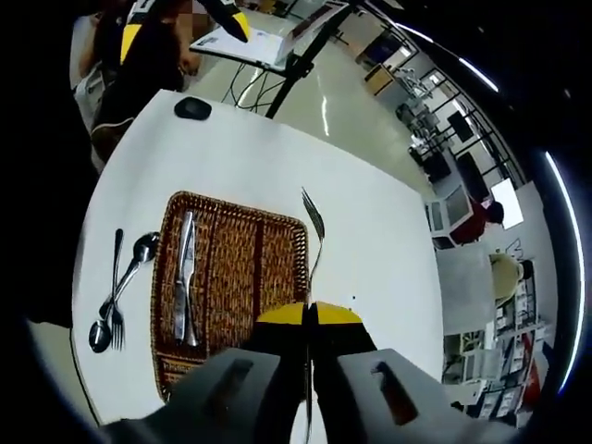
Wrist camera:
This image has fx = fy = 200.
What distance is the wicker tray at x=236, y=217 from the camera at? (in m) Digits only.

0.34

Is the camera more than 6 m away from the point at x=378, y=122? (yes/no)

no

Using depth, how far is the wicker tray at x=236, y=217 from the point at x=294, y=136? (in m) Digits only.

0.32

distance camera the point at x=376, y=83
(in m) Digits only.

3.87

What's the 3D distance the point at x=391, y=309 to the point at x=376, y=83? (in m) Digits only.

5.19

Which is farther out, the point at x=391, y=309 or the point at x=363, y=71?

point at x=363, y=71

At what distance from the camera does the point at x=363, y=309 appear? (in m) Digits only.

0.43

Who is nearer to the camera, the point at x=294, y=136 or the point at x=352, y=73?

point at x=294, y=136

